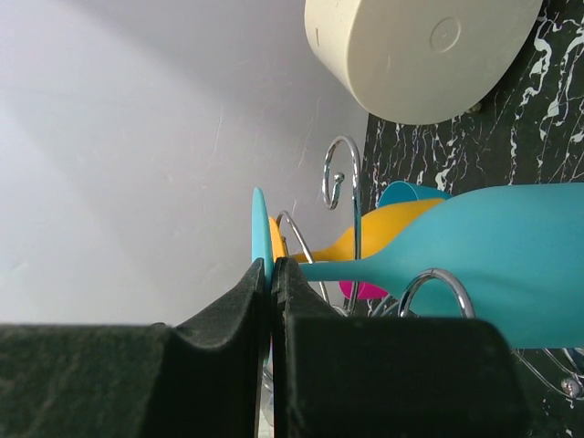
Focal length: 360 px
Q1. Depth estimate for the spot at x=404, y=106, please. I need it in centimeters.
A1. ~45.6 cm

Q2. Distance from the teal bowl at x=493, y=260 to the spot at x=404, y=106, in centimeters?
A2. ~35.8 cm

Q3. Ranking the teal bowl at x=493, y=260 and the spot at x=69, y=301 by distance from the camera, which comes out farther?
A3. the spot at x=69, y=301

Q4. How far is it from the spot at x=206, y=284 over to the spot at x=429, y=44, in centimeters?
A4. ~61.0 cm

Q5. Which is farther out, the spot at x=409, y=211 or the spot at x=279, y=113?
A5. the spot at x=279, y=113

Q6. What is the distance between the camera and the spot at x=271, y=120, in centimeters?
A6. ~76.1 cm

